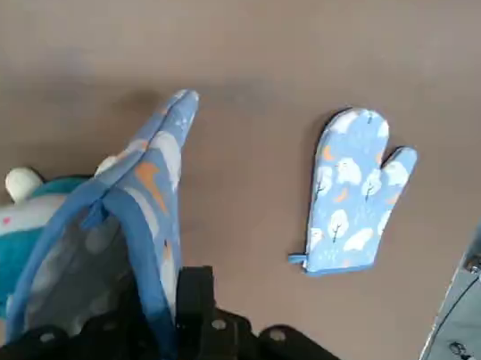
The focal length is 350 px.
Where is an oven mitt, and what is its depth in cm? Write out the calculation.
Position in the image: (357, 191)
Edge pixels: (315, 275), (381, 118)
Size in the image = sqrt((381 - 315)^2 + (275 - 118)^2) = 170 px
Physical size: about 25.6 cm
Depth = focal length * physical size / size in the image = 350 * 25.6 / 170 = 52.7 cm
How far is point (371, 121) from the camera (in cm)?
46.6
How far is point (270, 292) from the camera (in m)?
0.560
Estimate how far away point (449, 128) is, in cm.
52.9
